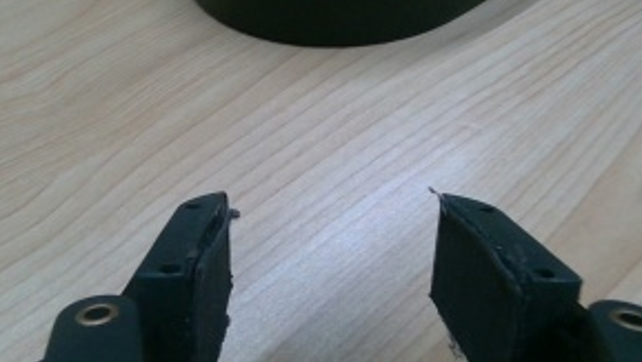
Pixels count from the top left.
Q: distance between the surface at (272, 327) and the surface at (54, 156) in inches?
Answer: 3.9 in
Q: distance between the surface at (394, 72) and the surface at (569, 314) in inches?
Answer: 5.0 in
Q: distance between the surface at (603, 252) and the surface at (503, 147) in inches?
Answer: 1.7 in
